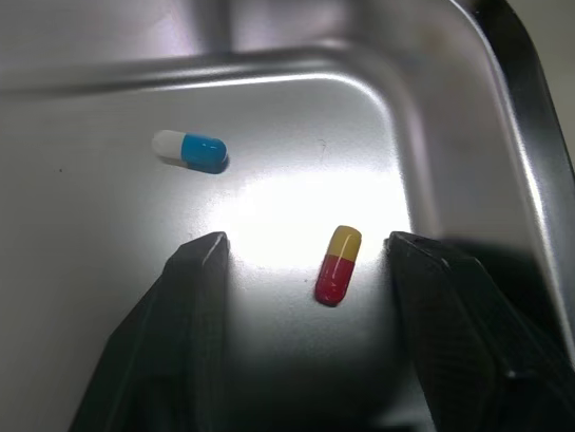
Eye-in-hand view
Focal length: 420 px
Measured in 3D, the distance from the red-and-yellow capsule near (338, 263) to the point at (121, 101) is 7.4 cm.
The depth of the red-and-yellow capsule near (338, 263) is 10.1 cm.
The shiny metal tray near (525, 143) lies at roughly 8.9 cm from the camera.
The segment joining the point at (249, 247) and the shiny metal tray near (525, 143) has a length of 6.7 cm.
Along the camera's viewing axis, the point at (210, 225) is 10.6 cm out.
As the crow flies, the point at (210, 225) to the point at (174, 18) is 5.4 cm.
Measured from the camera, the point at (109, 60) is 11.2 cm away.
The estimated distance from the point at (265, 171) to the point at (231, 183) is 0.9 cm.
